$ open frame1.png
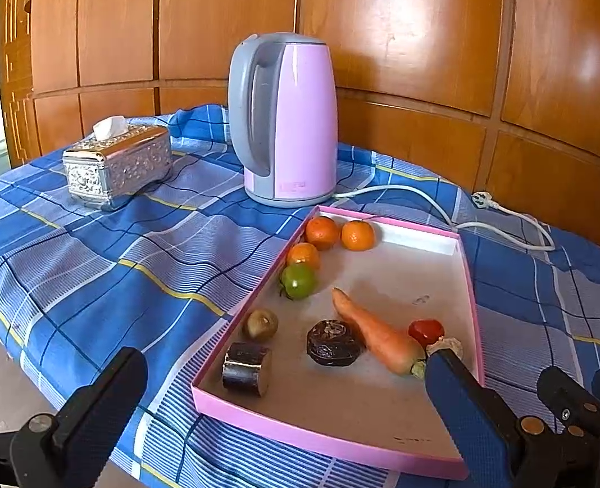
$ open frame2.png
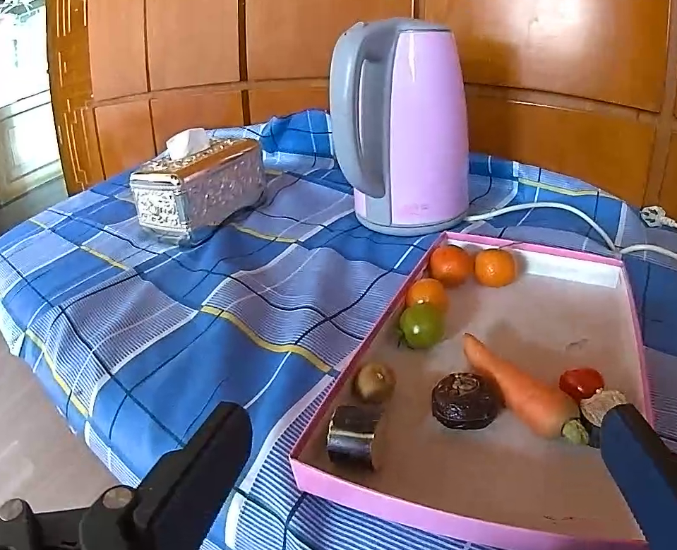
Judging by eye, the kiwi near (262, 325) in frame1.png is 26 cm from the camera.
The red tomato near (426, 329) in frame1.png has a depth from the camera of 26 cm.
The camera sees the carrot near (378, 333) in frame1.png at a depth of 26 cm.
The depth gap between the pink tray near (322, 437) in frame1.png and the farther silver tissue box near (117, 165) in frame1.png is 29 cm.
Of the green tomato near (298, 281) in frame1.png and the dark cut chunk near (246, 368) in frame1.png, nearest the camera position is the dark cut chunk.
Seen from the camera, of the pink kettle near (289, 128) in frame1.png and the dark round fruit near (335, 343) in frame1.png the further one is the pink kettle.
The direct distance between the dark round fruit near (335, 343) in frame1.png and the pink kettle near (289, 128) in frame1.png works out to 30 cm.
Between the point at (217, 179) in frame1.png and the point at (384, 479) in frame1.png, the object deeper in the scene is the point at (217, 179) in frame1.png.
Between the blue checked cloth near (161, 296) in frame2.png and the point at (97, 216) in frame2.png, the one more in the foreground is the blue checked cloth near (161, 296) in frame2.png.
